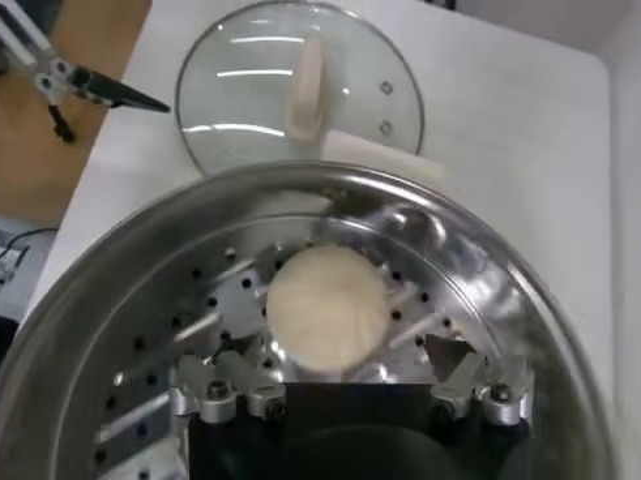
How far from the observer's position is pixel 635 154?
1.651 feet

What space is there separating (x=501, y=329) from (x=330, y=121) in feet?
1.003

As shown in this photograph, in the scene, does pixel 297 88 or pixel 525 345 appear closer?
pixel 525 345

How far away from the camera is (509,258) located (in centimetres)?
22.5

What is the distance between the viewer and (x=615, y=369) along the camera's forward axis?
17.75 inches

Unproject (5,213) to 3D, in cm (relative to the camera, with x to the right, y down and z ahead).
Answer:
(-86.2, -7.3, 117.0)

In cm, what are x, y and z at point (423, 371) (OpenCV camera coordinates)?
(6.8, 8.7, 28.2)

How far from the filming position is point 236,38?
0.507 m

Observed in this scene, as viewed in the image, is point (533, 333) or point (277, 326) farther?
point (277, 326)

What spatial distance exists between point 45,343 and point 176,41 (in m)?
0.408

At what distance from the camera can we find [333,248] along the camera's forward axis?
286 mm

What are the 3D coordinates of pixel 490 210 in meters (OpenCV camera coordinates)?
(0.192, -0.033, 0.482)

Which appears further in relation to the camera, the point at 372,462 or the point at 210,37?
the point at 210,37

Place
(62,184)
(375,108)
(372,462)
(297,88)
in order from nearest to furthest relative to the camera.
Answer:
(372,462) → (297,88) → (375,108) → (62,184)

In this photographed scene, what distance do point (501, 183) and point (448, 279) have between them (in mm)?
275

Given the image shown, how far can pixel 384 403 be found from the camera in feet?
0.496

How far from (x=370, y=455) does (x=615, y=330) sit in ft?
1.509

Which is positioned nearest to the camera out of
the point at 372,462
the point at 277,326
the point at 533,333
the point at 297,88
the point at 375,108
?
the point at 372,462

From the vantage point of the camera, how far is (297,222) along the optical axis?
0.291m

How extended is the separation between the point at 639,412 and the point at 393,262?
0.338m

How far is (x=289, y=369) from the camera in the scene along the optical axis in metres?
0.278

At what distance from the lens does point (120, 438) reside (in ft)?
0.819

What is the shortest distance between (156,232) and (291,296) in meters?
0.088
